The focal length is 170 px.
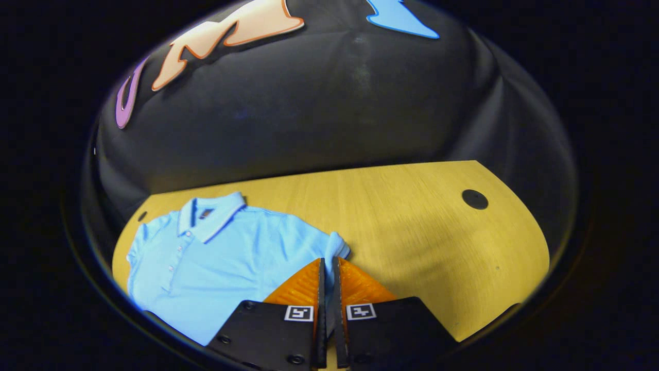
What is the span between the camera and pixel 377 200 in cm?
23.2

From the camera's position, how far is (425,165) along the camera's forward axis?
0.977ft

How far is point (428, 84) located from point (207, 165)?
19.65 inches

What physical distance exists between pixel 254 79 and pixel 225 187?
0.849 ft

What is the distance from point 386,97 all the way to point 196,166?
1.398 ft

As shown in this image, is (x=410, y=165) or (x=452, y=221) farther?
(x=410, y=165)

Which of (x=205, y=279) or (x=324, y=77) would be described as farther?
(x=324, y=77)

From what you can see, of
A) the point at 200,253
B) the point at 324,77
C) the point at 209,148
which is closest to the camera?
the point at 200,253

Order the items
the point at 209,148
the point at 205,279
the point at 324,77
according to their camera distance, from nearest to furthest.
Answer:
the point at 205,279 → the point at 324,77 → the point at 209,148

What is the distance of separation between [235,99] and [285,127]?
0.12 meters

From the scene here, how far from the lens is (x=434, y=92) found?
0.22 meters

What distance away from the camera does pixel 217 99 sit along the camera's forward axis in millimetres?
201

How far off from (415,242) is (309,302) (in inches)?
5.66

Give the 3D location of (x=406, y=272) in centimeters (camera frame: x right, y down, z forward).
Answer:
(7.8, 9.6, 13.7)

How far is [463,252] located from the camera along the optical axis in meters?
0.14

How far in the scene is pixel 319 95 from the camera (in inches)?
8.93

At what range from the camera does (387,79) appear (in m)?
0.21

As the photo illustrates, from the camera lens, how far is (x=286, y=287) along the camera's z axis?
0.09 m

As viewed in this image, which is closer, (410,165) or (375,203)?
(375,203)

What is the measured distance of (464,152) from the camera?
0.32 m

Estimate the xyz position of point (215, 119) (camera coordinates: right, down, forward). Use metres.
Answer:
(-0.214, -0.150, 0.226)

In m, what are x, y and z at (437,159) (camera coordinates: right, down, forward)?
(0.255, -0.082, 0.325)

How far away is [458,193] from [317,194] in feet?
0.80
